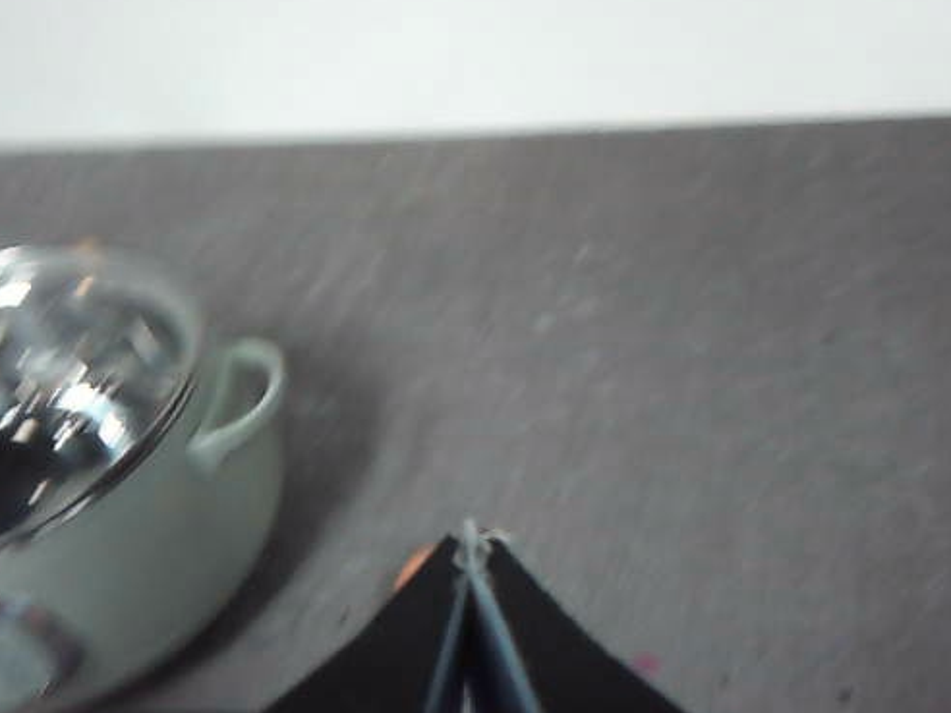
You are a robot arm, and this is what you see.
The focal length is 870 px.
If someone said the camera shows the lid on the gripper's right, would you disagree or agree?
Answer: disagree
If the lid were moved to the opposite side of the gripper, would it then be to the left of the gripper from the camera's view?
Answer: no
